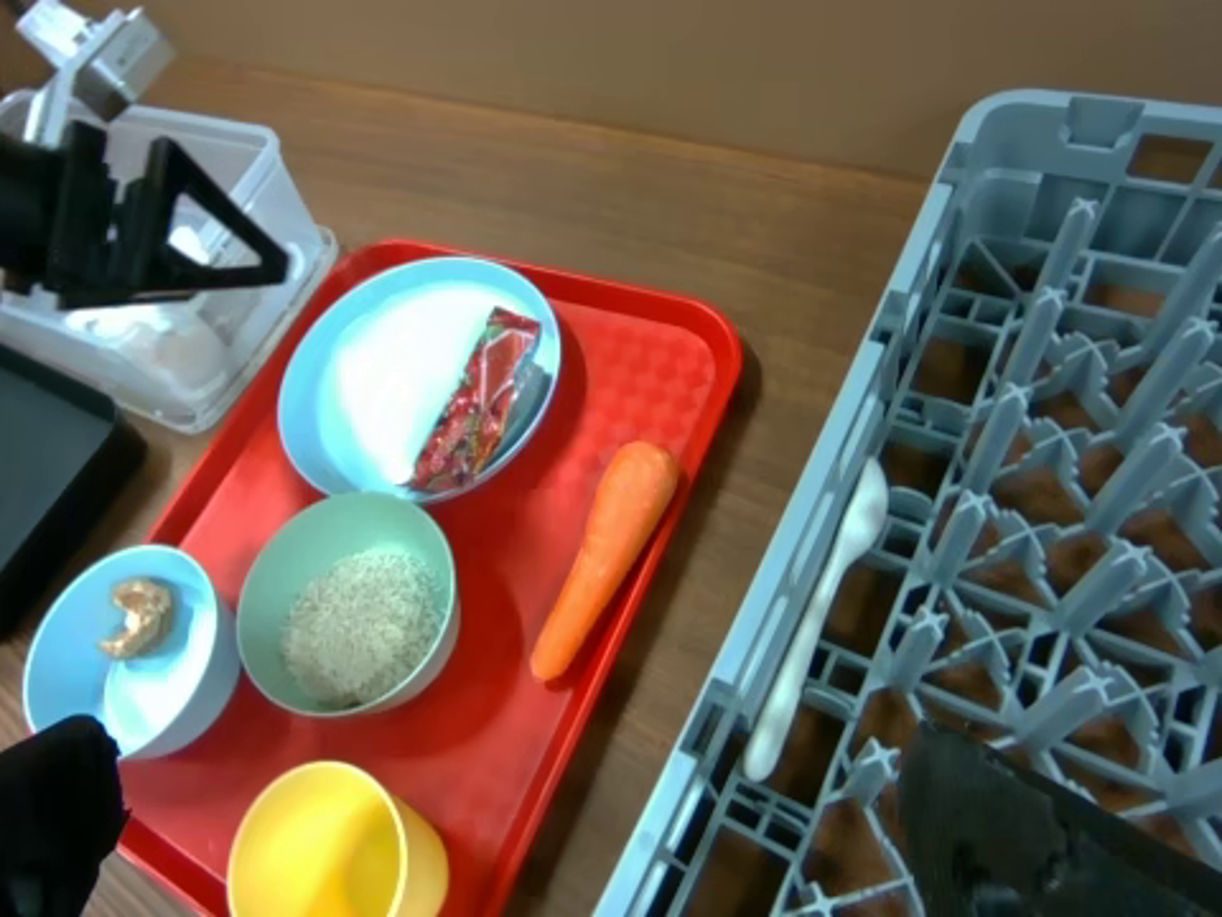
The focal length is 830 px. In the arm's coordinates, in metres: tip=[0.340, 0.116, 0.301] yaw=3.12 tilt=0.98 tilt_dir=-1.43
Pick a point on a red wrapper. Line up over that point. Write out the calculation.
Red wrapper: at (467, 436)
Going straight down, the gripper lands at: (662, 884)
Gap right in the image: about -0.096 m
Gap up in the image: about 0.232 m
Image right, in the arm's axes = (cos(yaw), sin(yaw)) = (cos(3.12), sin(3.12)) = (-1.000, 0.022)
Image up, in the arm's axes = (-sin(yaw), cos(yaw)) = (-0.022, -1.000)
Move = gap right * image right + gap up * image up = -0.096 * (-1.000, 0.022) + 0.232 * (-0.022, -1.000) = (0.091, -0.234) m
New position = tip + move = (0.340, 0.116) + (0.091, -0.234) = (0.431, -0.118) m
Length of the move = sqrt(0.091^2 + (-0.234)^2) = 0.251 m
Lined up already (within 0.02 m)? 0.251 >= 0.02, so no
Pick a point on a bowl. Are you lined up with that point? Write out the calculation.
Bowl: at (154, 696)
Going straight down, the gripper lands at: (662, 884)
Gap right in the image: about -0.279 m
Gap up in the image: about 0.098 m
Image right, in the arm's axes = (cos(yaw), sin(yaw)) = (cos(3.12), sin(3.12)) = (-1.000, 0.022)
Image up, in the arm's axes = (-sin(yaw), cos(yaw)) = (-0.022, -1.000)
Move = gap right * image right + gap up * image up = -0.279 * (-1.000, 0.022) + 0.098 * (-0.022, -1.000) = (0.277, -0.104) m
New position = tip + move = (0.340, 0.116) + (0.277, -0.104) = (0.617, 0.012) m
Length of the move = sqrt(0.277^2 + (-0.104)^2) = 0.296 m
Lined up (within 0.02 m)? 0.296 >= 0.02, so no
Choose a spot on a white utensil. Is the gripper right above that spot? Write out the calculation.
White utensil: at (866, 505)
Going straight down, the gripper lands at: (662, 884)
Gap right in the image: about 0.102 m
Gap up in the image: about 0.154 m
Image right, in the arm's axes = (cos(yaw), sin(yaw)) = (cos(3.12), sin(3.12)) = (-1.000, 0.022)
Image up, in the arm's axes = (-sin(yaw), cos(yaw)) = (-0.022, -1.000)
Move = gap right * image right + gap up * image up = 0.102 * (-1.000, 0.022) + 0.154 * (-0.022, -1.000) = (-0.105, -0.152) m
New position = tip + move = (0.340, 0.116) + (-0.105, -0.152) = (0.235, -0.036) m
Length of the move = sqrt((-0.105)^2 + (-0.152)^2) = 0.185 m
Lined up (within 0.02 m)? 0.185 >= 0.02, so no
